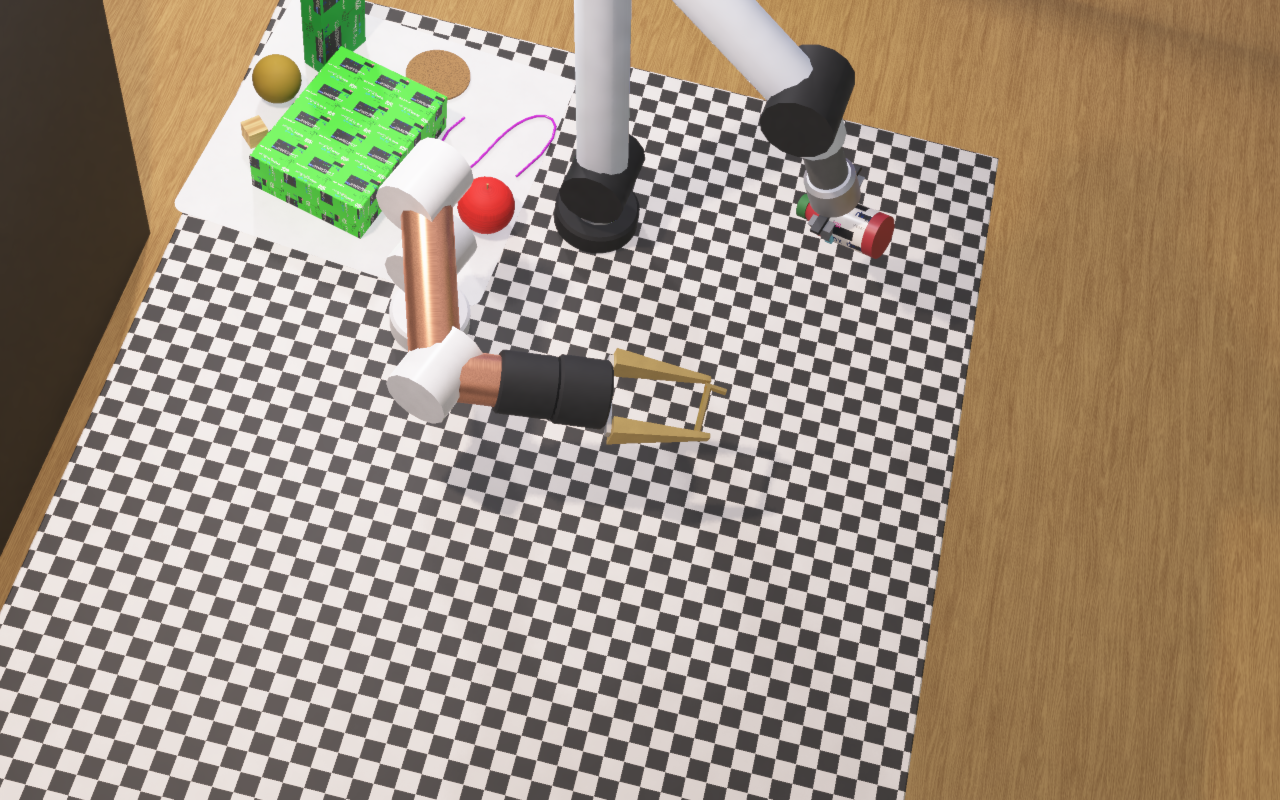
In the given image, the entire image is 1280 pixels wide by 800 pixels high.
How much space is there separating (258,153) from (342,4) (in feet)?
0.82

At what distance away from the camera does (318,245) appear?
2327 mm

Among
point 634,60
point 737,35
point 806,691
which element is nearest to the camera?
point 737,35

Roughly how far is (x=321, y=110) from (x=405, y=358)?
1.707 ft

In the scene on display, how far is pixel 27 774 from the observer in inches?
75.99

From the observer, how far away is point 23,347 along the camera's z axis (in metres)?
2.73

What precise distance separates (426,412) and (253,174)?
529 mm

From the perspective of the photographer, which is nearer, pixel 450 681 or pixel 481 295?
pixel 450 681

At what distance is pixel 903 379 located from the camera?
2325 mm

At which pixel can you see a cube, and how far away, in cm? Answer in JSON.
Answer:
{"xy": [253, 131], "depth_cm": 237.6}

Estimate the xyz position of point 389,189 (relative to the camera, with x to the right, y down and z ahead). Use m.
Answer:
(-0.283, -0.238, 2.009)

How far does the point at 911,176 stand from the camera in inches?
98.52

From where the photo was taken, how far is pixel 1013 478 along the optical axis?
3.15 meters

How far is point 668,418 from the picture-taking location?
225.4 centimetres

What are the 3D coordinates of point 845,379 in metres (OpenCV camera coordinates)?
(0.268, -0.027, 2.315)

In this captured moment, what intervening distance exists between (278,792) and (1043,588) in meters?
1.55

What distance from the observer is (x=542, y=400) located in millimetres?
2010
